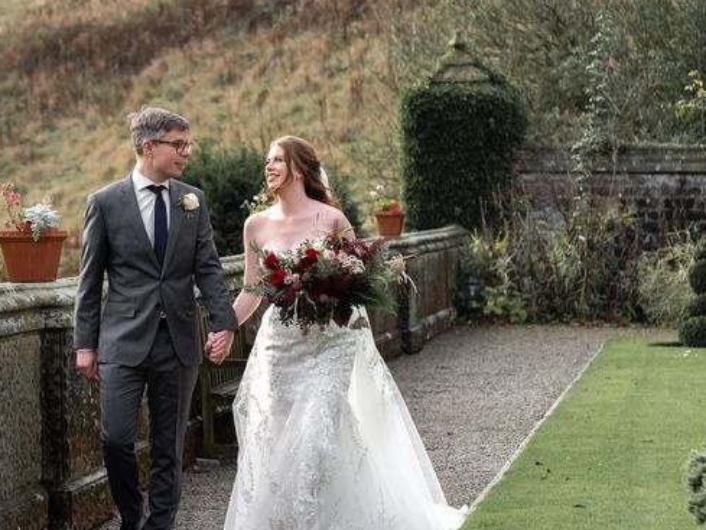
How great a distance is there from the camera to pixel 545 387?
13102 mm

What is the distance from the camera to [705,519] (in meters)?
4.88

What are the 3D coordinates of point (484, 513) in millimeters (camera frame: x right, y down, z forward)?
(666, 1259, 7762)

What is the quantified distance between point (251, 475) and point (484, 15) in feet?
62.0

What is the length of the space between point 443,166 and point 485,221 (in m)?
0.92

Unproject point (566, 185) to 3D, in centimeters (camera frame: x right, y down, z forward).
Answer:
(276, -103, 1979)

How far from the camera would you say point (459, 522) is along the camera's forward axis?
7.41 meters

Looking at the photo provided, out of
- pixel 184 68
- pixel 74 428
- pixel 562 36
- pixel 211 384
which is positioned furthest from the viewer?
pixel 184 68

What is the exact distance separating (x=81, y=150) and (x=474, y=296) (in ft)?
76.6

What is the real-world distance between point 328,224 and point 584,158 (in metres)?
13.2

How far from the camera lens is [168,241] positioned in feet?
20.7

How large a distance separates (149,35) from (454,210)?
27669 millimetres

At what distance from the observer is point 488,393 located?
12793mm

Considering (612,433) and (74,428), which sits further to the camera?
(612,433)

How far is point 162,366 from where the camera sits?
6.26 metres

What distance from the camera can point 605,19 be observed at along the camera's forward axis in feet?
76.3

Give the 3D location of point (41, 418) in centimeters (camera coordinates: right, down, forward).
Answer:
(-149, 73, 729)

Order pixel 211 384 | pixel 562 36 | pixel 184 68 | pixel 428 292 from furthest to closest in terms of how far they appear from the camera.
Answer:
pixel 184 68
pixel 562 36
pixel 428 292
pixel 211 384

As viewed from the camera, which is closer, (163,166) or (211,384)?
(163,166)

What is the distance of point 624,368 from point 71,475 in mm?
7846

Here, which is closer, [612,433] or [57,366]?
[57,366]

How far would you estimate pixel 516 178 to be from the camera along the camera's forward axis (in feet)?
66.0

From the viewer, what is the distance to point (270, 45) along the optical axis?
43374mm
